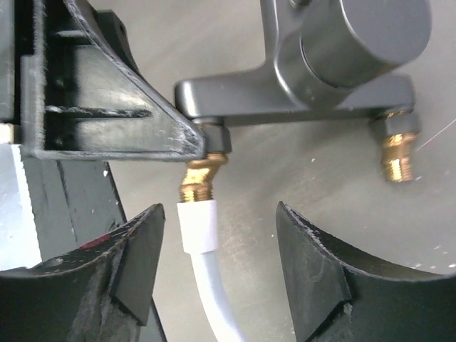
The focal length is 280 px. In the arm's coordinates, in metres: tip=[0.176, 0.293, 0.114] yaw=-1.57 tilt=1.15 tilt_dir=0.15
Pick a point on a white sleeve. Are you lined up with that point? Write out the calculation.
White sleeve: pixel (198, 224)
Going straight down, the gripper lands at: (258, 224)
Offset right in the picture ≈ -0.015 m
Offset up in the picture ≈ -0.007 m
Picture right, in the arm's axes = (cos(yaw), sin(yaw)) = (cos(-1.57), sin(-1.57)) = (0.001, -1.000)
Picture up, in the arm's axes = (-sin(yaw), cos(yaw)) = (1.000, 0.001)
Move = offset right · picture right + offset up · picture up = -0.015 · (0.001, -1.000) + (-0.007) · (1.000, 0.001) = (-0.007, 0.015) m
New position = tip + move = (0.176, 0.293) + (-0.007, 0.015) = (0.169, 0.308) m
Distance to move = √((-0.007)² + 0.015²) = 0.017 m
Lined up (within 0.02 m)? 0.017 < 0.02, so yes
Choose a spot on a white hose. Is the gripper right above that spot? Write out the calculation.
White hose: pixel (214, 300)
Going straight down, the gripper lands at: (258, 224)
Offset right in the picture ≈ -0.010 m
Offset up in the picture ≈ -0.048 m
Picture right, in the arm's axes = (cos(yaw), sin(yaw)) = (cos(-1.57), sin(-1.57)) = (0.001, -1.000)
Picture up, in the arm's axes = (-sin(yaw), cos(yaw)) = (1.000, 0.001)
Move = offset right · picture right + offset up · picture up = -0.010 · (0.001, -1.000) + (-0.048) · (1.000, 0.001) = (-0.048, 0.010) m
New position = tip + move = (0.176, 0.293) + (-0.048, 0.010) = (0.128, 0.303) m
Distance to move = √((-0.048)² + 0.010²) = 0.049 m
Lined up (within 0.02 m)? 0.049 ≥ 0.02, so no
